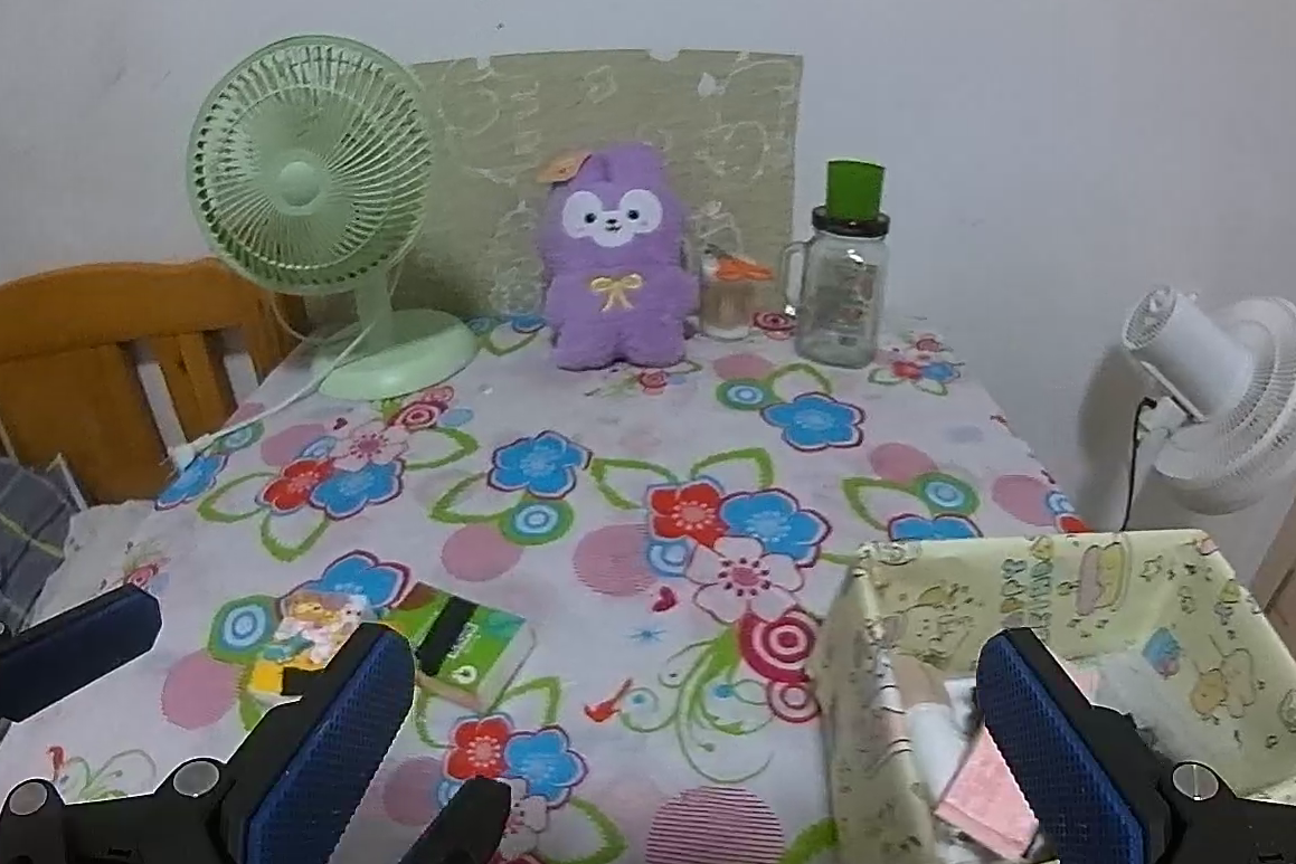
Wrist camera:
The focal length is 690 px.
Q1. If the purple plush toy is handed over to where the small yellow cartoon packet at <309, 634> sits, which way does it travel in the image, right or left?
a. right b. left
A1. b

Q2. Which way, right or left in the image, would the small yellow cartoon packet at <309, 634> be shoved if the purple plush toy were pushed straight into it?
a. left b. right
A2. a

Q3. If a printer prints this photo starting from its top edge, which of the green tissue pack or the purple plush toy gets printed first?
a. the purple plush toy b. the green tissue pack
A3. a

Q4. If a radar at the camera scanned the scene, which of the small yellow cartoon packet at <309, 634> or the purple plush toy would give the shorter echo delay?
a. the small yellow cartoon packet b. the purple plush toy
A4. a

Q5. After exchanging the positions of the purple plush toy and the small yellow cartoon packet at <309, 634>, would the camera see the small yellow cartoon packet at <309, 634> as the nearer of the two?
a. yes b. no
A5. b

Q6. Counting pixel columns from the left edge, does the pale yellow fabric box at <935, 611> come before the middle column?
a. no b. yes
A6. a

